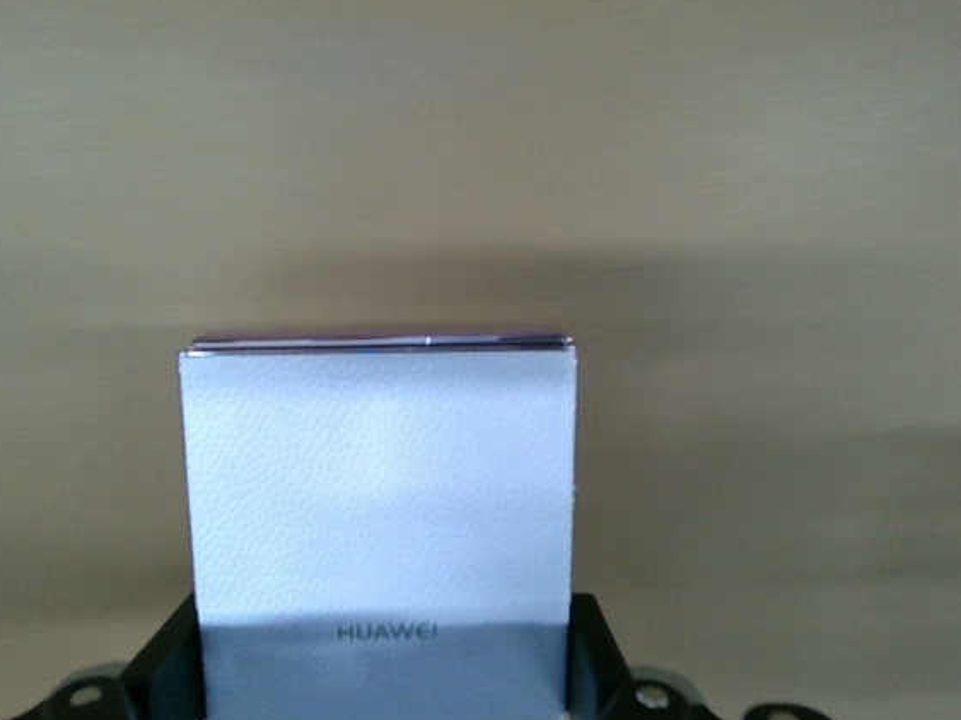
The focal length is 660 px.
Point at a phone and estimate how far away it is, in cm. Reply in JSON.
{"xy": [383, 480], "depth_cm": 12.4}
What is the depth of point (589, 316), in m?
0.197
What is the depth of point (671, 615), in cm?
22.4
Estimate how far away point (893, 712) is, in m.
0.242
